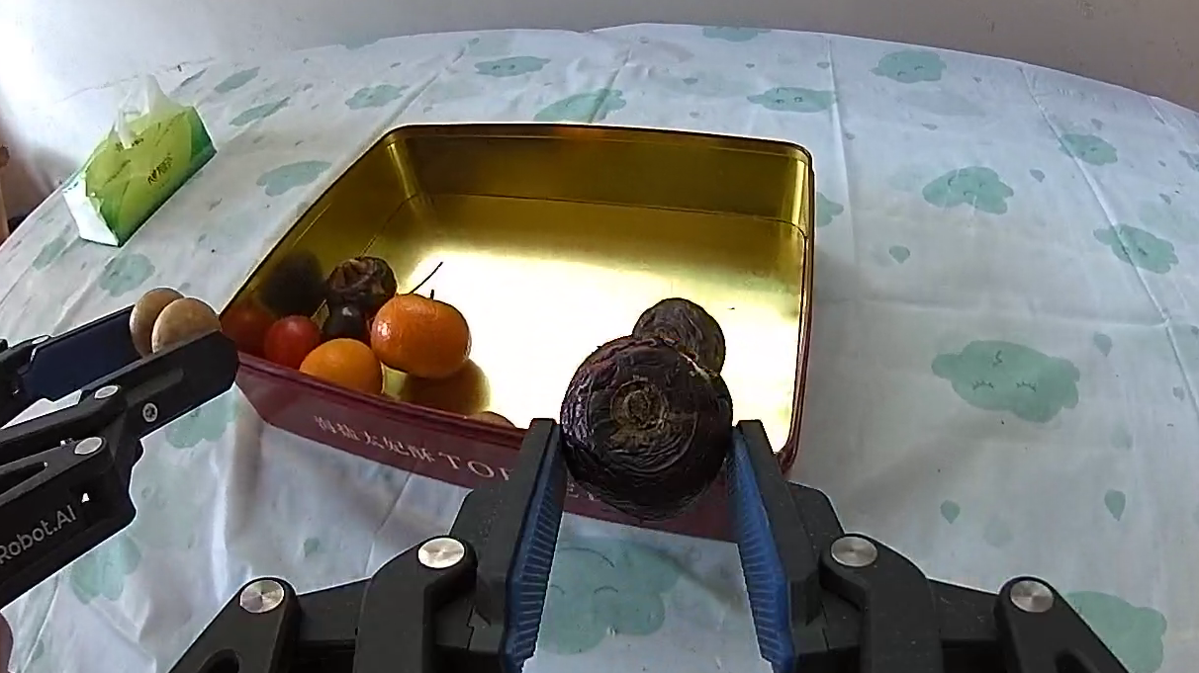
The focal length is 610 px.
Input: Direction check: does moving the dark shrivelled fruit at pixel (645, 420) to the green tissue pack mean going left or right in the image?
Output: left
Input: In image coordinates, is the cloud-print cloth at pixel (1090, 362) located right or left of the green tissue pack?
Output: right
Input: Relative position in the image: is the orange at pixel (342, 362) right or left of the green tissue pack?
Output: right
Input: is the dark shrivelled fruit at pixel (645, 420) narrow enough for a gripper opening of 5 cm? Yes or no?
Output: Yes.
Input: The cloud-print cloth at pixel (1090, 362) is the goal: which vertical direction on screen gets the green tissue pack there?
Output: down
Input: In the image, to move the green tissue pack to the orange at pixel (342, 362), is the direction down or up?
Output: down
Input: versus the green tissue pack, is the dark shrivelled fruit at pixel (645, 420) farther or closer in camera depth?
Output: closer
